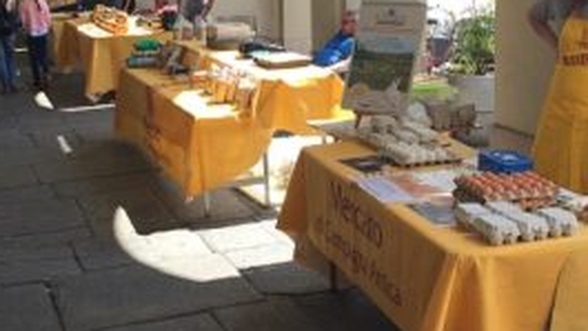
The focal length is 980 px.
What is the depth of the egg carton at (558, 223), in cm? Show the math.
Endpoints: (534, 213), (573, 214)
Actual span ≈ 12.2 cm
Apparent span = √((573 - 534)² + (214 - 213)²) = 39 px
Depth = focal length × actual span / apparent span = 980 × 12.2 / 39 = 306.6 cm
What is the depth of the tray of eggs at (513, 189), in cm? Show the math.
Endpoints: (454, 181), (559, 190)
Actual span ≈ 36.1 cm
Apparent span = √((559 - 454)² + (190 - 181)²) = 105 px
Depth = focal length × actual span / apparent span = 980 × 36.1 / 105 = 336.9 cm
